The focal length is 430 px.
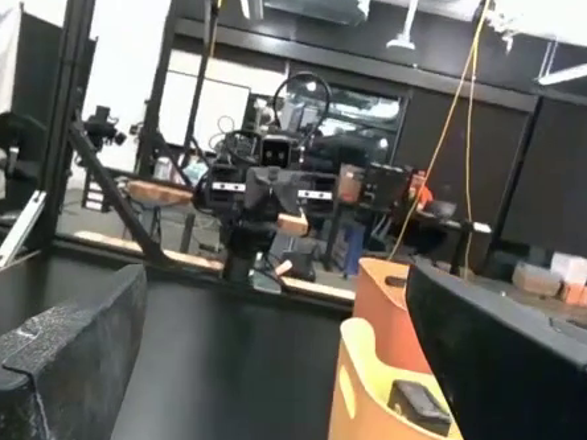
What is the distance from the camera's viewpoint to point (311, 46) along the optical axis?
4425 mm

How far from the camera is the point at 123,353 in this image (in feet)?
0.284

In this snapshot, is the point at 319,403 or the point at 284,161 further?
the point at 284,161

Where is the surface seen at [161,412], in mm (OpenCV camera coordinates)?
(-125, 183, 398)

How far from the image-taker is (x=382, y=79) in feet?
14.703

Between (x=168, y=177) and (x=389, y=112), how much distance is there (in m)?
3.127

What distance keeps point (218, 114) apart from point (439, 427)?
14.726ft

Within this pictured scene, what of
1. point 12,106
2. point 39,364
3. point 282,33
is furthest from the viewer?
point 282,33

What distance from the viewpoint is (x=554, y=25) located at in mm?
4160

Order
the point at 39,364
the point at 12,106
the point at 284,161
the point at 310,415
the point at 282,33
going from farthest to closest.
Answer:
the point at 282,33 → the point at 12,106 → the point at 284,161 → the point at 310,415 → the point at 39,364

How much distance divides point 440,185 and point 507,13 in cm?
168.1

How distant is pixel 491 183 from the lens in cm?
468.4

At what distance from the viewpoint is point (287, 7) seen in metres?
4.011

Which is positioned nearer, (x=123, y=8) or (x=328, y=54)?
(x=123, y=8)

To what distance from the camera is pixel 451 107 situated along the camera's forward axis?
14.834ft

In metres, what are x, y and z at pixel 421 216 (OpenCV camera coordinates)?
(1.271, -0.042, 4.500)

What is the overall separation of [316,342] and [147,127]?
1632 millimetres

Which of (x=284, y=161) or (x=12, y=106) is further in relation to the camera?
(x=12, y=106)

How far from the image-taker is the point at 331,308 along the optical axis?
2.619 feet

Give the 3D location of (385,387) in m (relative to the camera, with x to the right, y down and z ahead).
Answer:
(0.092, 0.170, 0.451)

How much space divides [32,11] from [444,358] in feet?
13.719

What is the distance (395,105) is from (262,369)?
435.0 cm

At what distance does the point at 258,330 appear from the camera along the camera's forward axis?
0.641 meters
